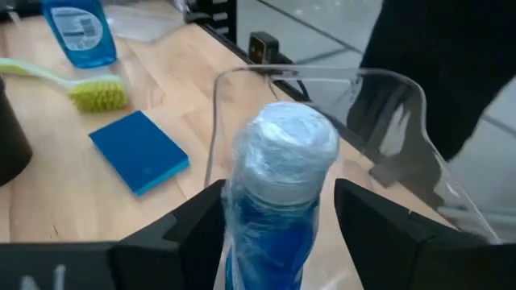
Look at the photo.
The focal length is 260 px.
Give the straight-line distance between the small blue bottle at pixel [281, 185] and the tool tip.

2.2 cm

